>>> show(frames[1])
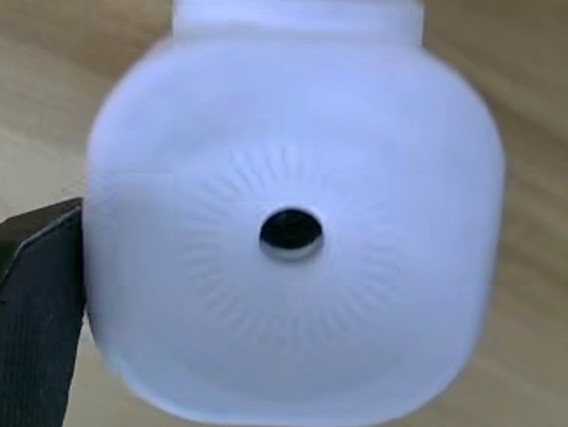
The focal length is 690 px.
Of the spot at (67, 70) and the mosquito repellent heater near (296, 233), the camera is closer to the mosquito repellent heater near (296, 233).
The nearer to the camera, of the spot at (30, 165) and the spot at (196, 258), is the spot at (196, 258).
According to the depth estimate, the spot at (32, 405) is 8 centimetres from the camera.
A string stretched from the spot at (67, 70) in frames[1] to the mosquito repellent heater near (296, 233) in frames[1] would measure 6 centimetres.
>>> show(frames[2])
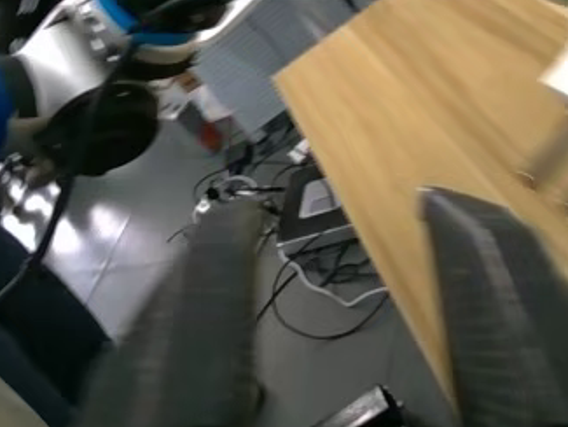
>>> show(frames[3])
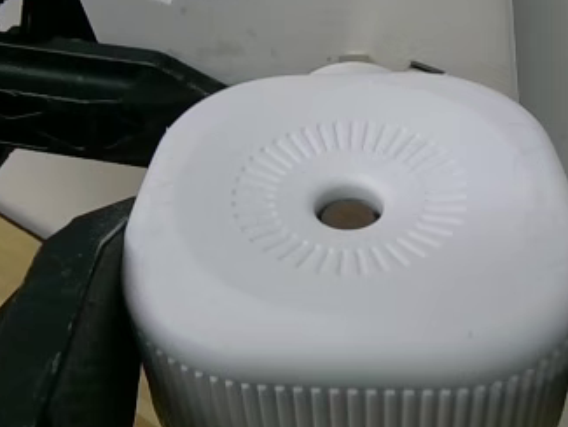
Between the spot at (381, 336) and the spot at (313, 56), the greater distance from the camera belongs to the spot at (313, 56).
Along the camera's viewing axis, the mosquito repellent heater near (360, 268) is 8 centimetres out.
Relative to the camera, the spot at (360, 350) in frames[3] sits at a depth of 7 centimetres.
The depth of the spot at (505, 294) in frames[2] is 7 centimetres.
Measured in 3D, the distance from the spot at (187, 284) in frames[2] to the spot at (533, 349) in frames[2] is 4 centimetres.
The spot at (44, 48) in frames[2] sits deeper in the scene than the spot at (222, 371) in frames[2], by 28 centimetres.
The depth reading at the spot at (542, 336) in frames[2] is 7 centimetres.
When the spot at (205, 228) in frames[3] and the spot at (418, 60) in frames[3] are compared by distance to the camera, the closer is the spot at (205, 228) in frames[3].
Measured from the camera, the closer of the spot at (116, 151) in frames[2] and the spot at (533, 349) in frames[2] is the spot at (533, 349) in frames[2].
